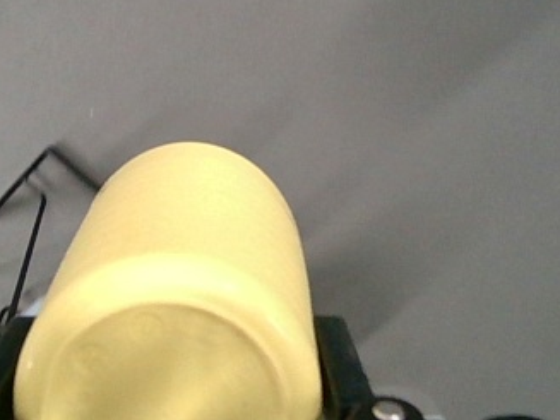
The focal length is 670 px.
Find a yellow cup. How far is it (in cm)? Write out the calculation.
Position in the image: (166, 386)
Edge pixels: (29, 336), (312, 336)
Apparent span = 312 − 29 = 283 px
Physical span ≈ 5.6 cm
Distance from the camera = focal length × physical span ÷ apparent span = 670 × 5.6 ÷ 283 = 13.3 cm
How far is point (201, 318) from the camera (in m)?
0.126
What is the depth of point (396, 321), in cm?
46.6
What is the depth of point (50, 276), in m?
0.452
